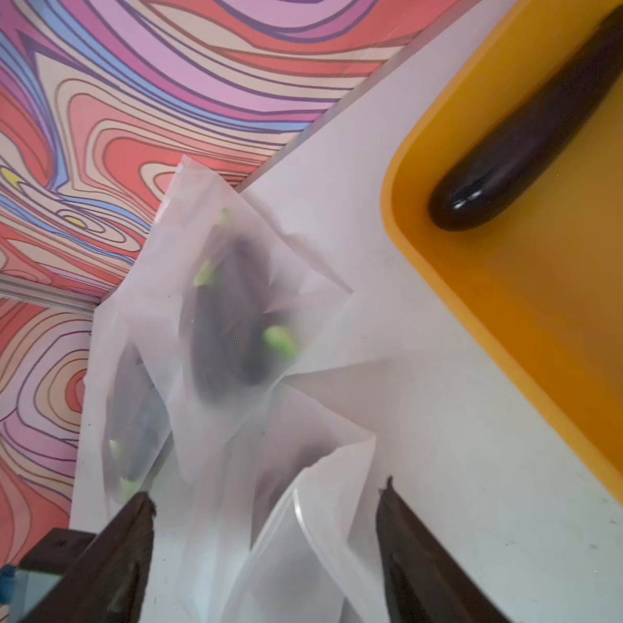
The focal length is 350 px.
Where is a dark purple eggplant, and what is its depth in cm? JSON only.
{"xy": [507, 161], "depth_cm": 21.8}
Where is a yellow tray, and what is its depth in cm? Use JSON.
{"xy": [614, 288], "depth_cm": 19.3}
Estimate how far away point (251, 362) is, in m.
0.34
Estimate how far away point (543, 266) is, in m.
0.22
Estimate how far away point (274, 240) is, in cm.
39.4
